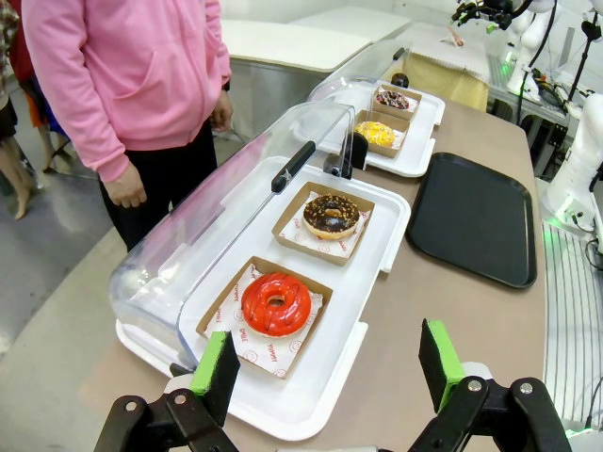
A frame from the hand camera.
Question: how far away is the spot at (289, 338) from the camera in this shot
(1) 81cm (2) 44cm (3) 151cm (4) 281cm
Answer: (2) 44cm

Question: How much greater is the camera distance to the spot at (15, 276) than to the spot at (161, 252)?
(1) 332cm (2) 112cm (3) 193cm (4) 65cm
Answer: (2) 112cm

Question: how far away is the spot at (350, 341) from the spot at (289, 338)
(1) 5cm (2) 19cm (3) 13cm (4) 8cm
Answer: (4) 8cm

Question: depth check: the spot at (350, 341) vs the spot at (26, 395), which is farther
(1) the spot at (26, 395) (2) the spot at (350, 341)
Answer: (1) the spot at (26, 395)

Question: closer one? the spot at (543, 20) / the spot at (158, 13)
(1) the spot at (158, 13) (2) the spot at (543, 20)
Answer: (1) the spot at (158, 13)

